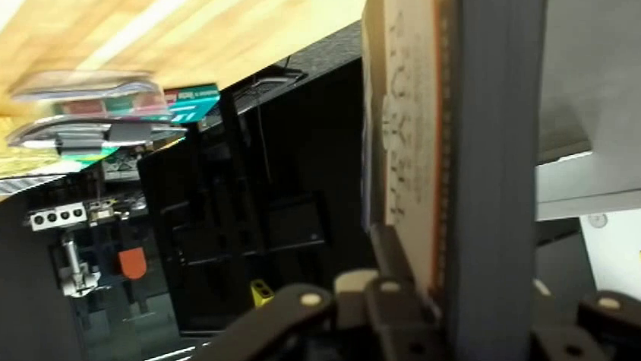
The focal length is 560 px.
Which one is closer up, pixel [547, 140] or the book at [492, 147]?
the book at [492, 147]
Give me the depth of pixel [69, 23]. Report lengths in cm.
50.2 cm, roughly.
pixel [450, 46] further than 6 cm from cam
Yes.
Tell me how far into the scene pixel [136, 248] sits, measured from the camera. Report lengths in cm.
The depth is 526.9 cm.
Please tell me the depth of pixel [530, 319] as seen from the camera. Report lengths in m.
Around 0.097 m.
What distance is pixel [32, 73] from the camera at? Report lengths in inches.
The camera is 23.7 in from pixel [32, 73].
